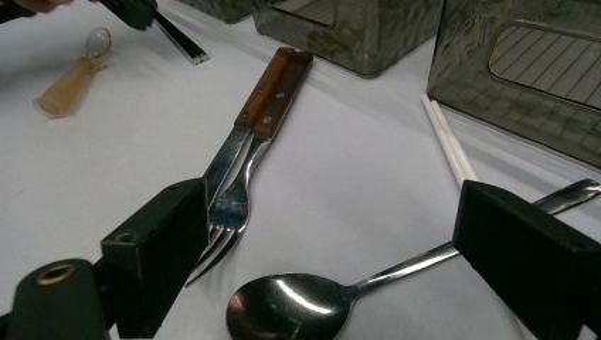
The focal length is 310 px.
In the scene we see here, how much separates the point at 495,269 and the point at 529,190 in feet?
0.33

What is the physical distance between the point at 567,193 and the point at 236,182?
0.17 meters

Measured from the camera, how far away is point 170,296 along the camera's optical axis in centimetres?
7.3

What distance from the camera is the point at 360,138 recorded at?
0.19 m

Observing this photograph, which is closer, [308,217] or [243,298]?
[243,298]

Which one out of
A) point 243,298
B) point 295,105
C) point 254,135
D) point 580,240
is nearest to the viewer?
point 580,240

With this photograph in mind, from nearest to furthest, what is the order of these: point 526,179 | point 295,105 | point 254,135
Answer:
point 526,179 < point 254,135 < point 295,105

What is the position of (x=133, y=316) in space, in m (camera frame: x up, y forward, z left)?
(-0.030, 0.063, 0.034)

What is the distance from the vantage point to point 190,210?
0.08 metres

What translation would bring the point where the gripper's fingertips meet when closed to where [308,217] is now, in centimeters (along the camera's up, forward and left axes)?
(-1.8, 4.8, 0.5)

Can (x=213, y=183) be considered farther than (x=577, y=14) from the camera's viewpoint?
Yes

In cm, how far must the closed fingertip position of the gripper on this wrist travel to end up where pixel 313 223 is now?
4.9

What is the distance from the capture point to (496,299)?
0.402ft

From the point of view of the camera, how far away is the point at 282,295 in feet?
0.40

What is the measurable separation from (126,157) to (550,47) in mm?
312

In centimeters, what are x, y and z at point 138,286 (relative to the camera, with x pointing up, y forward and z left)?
(-2.4, 6.2, 3.3)

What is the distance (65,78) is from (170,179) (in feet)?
0.56

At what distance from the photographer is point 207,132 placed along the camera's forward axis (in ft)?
0.71

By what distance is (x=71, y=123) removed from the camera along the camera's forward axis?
0.812 ft

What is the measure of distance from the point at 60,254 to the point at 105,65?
0.719ft

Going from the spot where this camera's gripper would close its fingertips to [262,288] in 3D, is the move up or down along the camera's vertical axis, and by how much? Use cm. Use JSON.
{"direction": "down", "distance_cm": 4.2}

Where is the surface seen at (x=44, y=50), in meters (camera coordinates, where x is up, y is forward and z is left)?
(0.139, 0.355, 0.296)

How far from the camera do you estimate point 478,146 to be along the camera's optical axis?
17.8 centimetres

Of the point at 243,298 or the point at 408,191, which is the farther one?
the point at 408,191

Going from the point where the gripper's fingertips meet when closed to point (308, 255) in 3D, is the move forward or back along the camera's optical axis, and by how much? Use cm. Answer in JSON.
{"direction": "forward", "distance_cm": 3.4}

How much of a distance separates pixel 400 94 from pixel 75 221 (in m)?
0.22

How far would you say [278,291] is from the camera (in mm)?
124
